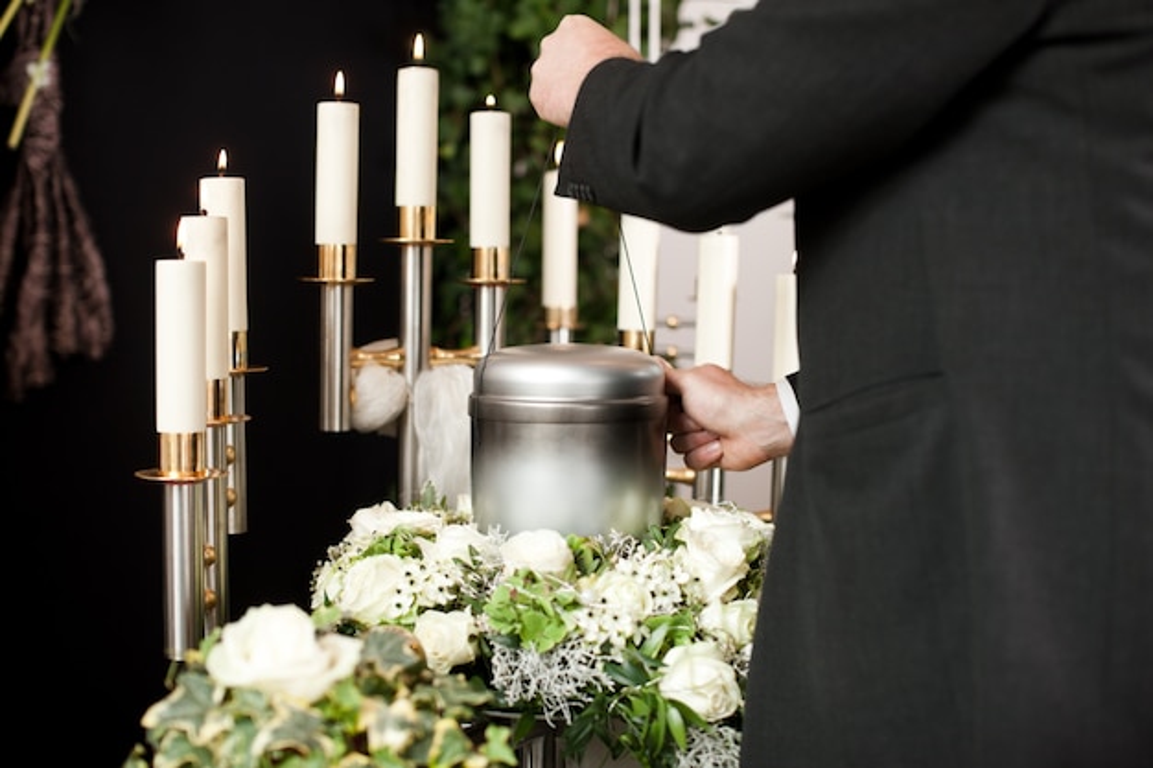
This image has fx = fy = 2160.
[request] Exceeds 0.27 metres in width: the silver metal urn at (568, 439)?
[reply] Nope.
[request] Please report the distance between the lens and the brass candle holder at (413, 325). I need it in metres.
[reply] Looks like 2.35 metres.
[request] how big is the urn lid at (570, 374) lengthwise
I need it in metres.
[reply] 0.17 metres end to end.
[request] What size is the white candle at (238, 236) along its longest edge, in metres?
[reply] Around 0.18 metres, longest side.
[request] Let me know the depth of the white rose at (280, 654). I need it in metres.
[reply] 1.56 metres or so.
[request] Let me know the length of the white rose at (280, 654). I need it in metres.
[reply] Looks like 0.11 metres.
